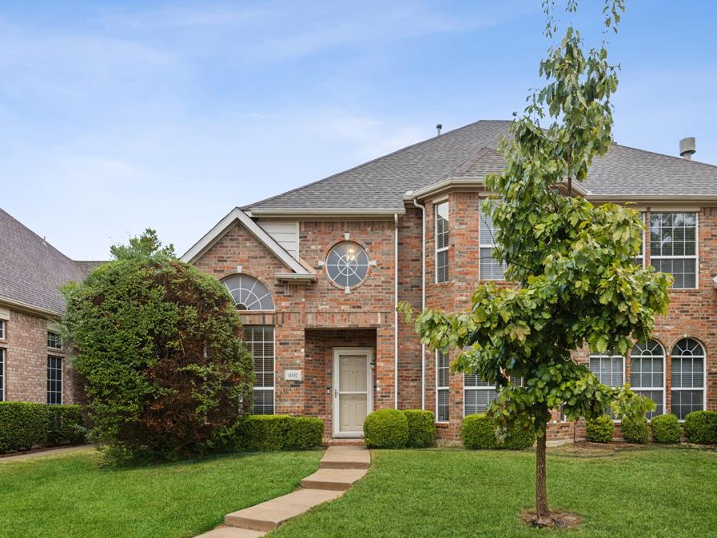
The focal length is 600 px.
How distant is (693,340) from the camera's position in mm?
14741

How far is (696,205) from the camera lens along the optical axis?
48.5 ft

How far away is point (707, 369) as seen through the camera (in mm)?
14565

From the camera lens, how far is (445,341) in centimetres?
669

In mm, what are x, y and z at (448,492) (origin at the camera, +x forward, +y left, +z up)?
(8688, -1323, -3275)

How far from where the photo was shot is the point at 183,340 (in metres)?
11.5

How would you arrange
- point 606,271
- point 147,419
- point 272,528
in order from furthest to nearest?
point 147,419
point 272,528
point 606,271

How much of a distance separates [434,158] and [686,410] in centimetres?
940

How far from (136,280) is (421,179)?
8.15 m

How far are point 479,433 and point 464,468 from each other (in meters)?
2.83

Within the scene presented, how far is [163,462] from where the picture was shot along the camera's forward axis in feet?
39.4

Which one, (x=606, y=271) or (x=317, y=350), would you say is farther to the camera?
(x=317, y=350)

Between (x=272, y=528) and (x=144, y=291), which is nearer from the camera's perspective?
(x=272, y=528)

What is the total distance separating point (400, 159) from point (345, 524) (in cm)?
1236

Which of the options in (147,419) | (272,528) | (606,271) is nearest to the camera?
(606,271)

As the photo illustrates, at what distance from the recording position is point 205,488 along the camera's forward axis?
9.46 meters

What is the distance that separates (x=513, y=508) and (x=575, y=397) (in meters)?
2.18

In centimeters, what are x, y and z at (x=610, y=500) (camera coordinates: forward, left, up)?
(827, -352, -323)

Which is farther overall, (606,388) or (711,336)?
(711,336)

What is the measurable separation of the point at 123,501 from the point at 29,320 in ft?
36.7

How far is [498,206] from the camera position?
749 centimetres

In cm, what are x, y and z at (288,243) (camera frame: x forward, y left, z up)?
(1509, 178, 65)

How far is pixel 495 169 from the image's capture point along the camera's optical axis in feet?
44.7
